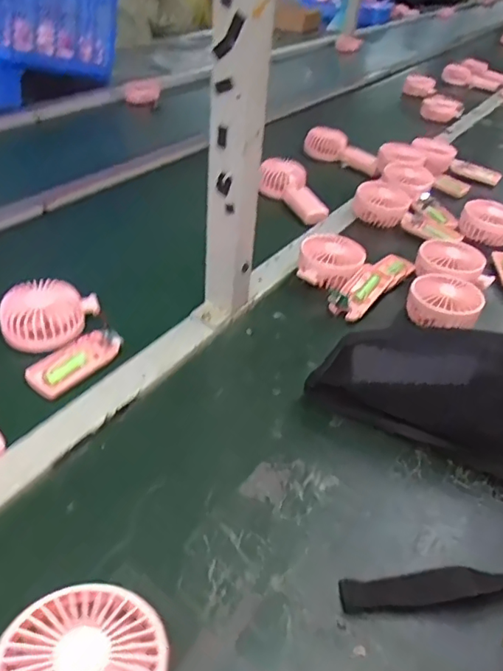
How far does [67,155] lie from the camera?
4.416 ft

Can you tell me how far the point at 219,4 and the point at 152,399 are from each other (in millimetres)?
364

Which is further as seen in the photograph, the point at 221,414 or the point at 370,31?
the point at 370,31

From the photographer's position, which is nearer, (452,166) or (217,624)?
(217,624)

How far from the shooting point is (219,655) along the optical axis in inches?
14.22

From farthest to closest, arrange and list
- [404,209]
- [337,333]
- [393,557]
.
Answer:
[404,209] > [337,333] > [393,557]

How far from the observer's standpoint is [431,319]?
2.117 feet

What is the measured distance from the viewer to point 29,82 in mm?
1299

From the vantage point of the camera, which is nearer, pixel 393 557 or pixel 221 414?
pixel 393 557

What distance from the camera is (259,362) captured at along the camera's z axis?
0.598 m

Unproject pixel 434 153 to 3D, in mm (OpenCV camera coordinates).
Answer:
(350, -348, 1017)

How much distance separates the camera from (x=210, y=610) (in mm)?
384

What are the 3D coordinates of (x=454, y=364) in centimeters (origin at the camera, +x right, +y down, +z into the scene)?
(18.9, 2.7, 49.6)

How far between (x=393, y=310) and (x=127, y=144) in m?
0.958

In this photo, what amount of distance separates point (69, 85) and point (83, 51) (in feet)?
0.300

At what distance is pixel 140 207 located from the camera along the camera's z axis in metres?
0.851

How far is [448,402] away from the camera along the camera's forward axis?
50.1 centimetres

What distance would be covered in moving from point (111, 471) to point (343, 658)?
0.238 metres

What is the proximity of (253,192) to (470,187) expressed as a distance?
0.619 meters

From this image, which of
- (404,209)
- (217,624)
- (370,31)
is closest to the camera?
(217,624)

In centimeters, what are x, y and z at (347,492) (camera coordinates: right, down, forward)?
(8.4, 13.7, 46.8)

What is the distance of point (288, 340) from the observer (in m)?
0.630

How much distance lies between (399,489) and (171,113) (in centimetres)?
111.0
